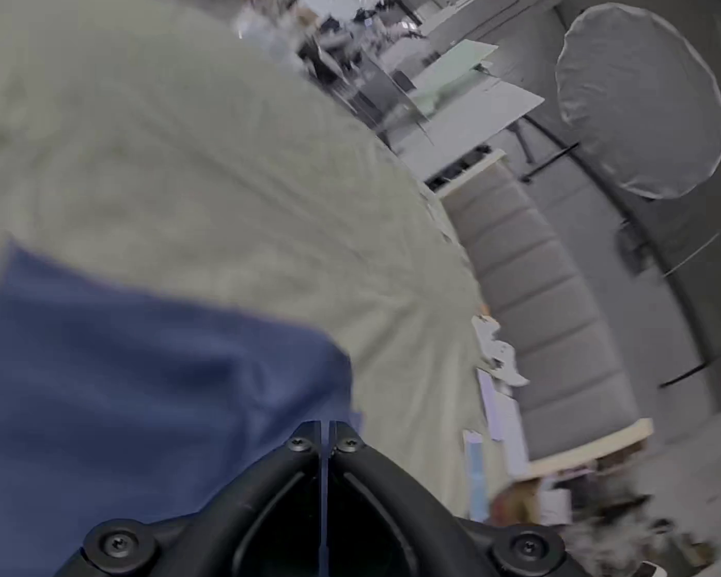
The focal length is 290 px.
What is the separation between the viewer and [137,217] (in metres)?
0.164

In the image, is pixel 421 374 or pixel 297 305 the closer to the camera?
pixel 297 305

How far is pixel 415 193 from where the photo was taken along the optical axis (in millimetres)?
966

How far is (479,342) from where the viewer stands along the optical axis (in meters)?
0.715

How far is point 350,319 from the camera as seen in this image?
31.6cm

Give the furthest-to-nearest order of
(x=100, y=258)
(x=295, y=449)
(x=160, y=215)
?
1. (x=160, y=215)
2. (x=100, y=258)
3. (x=295, y=449)

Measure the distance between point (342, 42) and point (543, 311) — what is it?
13.166ft

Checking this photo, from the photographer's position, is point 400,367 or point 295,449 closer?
point 295,449

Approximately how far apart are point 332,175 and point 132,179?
1.155 ft

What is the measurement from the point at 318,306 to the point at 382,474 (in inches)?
8.65

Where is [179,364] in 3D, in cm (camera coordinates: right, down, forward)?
(-10.2, 4.4, 14.3)

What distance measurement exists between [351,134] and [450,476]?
812 mm

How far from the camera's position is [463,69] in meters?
3.083

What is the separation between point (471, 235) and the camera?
3.592 ft

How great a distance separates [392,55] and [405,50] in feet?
0.877

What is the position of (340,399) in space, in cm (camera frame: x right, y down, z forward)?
(-1.6, 9.1, 23.2)

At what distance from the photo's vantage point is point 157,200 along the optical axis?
0.607 feet

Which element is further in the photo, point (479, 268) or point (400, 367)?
point (479, 268)

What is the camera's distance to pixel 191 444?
127mm

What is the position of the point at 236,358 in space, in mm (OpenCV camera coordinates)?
(-78, 45, 171)

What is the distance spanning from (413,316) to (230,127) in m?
0.376

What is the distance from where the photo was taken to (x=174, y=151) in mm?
220

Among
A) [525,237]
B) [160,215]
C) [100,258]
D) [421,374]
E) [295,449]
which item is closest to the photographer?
[295,449]
